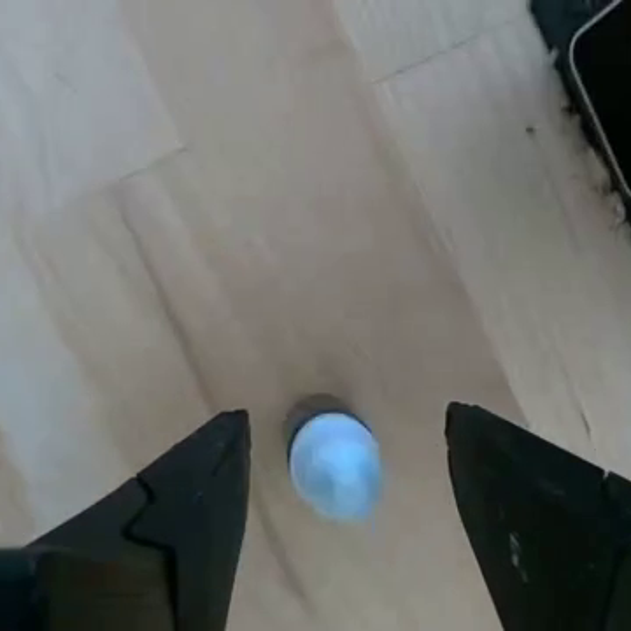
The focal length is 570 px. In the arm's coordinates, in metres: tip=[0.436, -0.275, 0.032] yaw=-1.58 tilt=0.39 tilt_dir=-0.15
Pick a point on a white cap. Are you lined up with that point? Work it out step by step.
White cap: pixel (344, 488)
Going straight down, the gripper lands at: (327, 404)
Offset right in the image ~ 0.000 m
Offset up in the image ~ -0.012 m
Image right, in the arm's axes = (cos(yaw), sin(yaw)) = (cos(-1.58), sin(-1.58)) = (-0.009, -1.000)
Image up, in the arm's axes = (-sin(yaw), cos(yaw)) = (1.000, -0.009)
Move = offset right * image right + offset up * image up = 0.000 * (-0.009, -1.000) + (-0.012) * (1.000, -0.009) = (-0.012, 0.000) m
Goal = tip + move = (0.436, -0.275) + (-0.012, 0.000) = (0.424, -0.275) m
Distance to move = sqrt((-0.012)**2 + 0.000**2) = 0.012 m
Lined up (within 0.02 m)? 0.012 < 0.02, so yes
